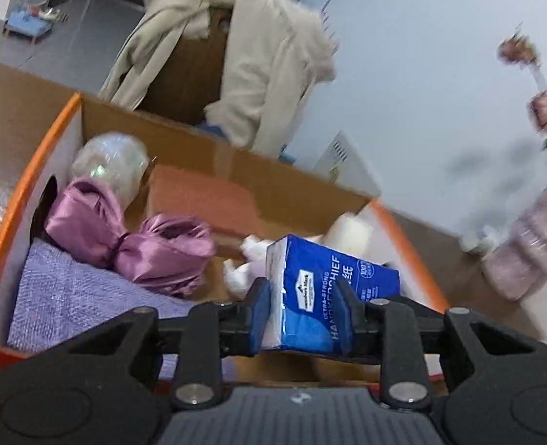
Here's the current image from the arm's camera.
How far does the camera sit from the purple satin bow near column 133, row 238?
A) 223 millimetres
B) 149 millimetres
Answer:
A
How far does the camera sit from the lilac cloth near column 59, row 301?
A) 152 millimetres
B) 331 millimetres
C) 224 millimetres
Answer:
A
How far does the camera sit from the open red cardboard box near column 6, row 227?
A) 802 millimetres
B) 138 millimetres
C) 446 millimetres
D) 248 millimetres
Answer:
B
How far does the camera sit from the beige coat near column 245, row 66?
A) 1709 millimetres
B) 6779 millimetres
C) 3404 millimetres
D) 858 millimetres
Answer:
D
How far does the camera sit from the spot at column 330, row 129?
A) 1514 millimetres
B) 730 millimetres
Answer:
A
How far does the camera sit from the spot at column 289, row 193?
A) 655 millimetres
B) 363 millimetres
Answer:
B
